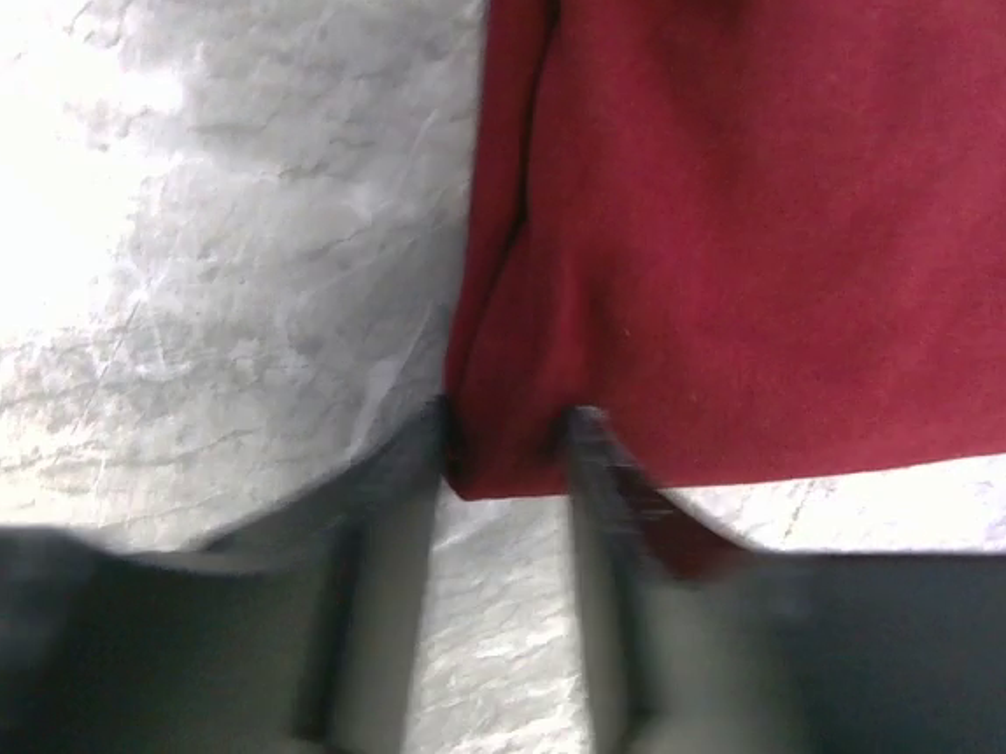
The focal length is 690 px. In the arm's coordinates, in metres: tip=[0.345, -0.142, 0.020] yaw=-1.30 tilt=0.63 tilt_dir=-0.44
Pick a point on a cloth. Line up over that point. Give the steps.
Cloth: at (784, 188)
Spot straight below the gripper: (503, 419)
Error right in the picture ~ 0.067 m
Error up in the picture ~ 0.046 m
Picture right, in the arm's axes = (cos(yaw), sin(yaw)) = (cos(-1.30), sin(-1.30)) = (0.267, -0.964)
Picture up, in the arm's axes = (-sin(yaw), cos(yaw)) = (0.964, 0.267)
Move = error right * picture right + error up * picture up = 0.067 * (0.267, -0.964) + 0.046 * (0.964, 0.267) = (0.062, -0.052) m
Goal = tip + move = (0.345, -0.142) + (0.062, -0.052) = (0.407, -0.194) m
Length of the move = sqrt(0.062**2 + (-0.052)**2) = 0.081 m
Lined up before the move (within 0.02 m)? 0.081 >= 0.02, so no
